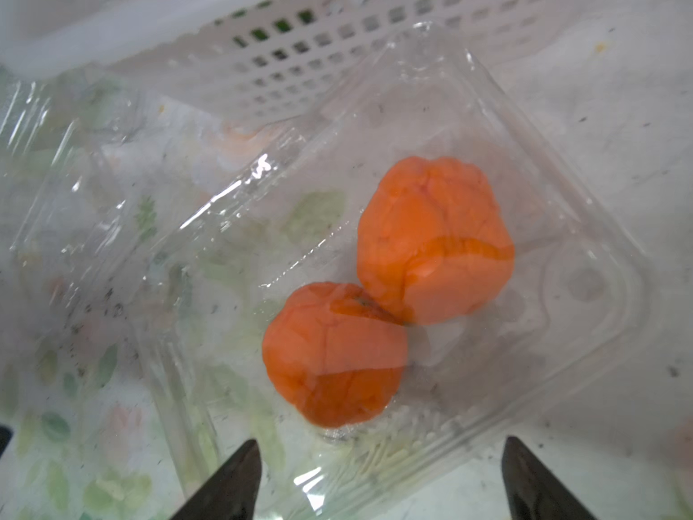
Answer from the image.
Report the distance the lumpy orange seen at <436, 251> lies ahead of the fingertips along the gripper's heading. 0.045 meters
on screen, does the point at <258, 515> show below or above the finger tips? below
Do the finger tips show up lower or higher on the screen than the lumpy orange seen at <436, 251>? lower
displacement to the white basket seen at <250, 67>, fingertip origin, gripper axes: left 0.059 meters, then up 0.106 meters, then forward 0.099 meters
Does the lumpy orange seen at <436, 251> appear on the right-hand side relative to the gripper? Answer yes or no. yes
